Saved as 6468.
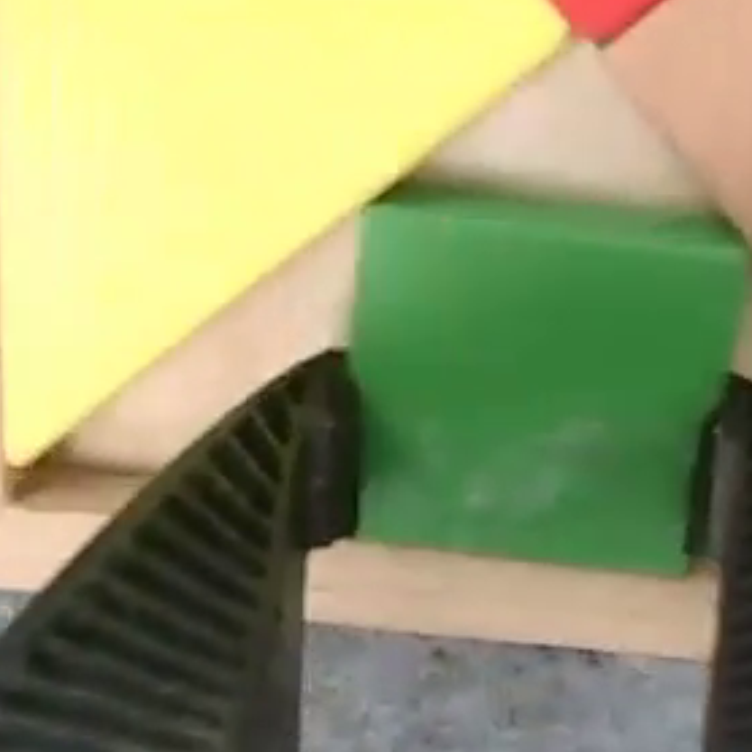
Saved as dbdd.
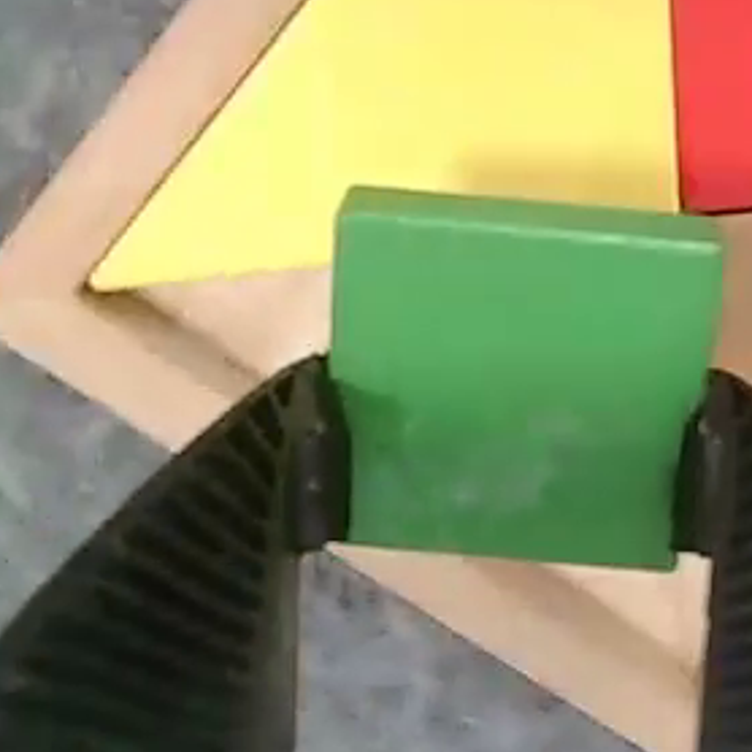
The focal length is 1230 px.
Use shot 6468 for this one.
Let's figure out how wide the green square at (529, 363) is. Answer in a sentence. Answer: Side to side, the width of the green square at (529, 363) is about 3.9 cm.
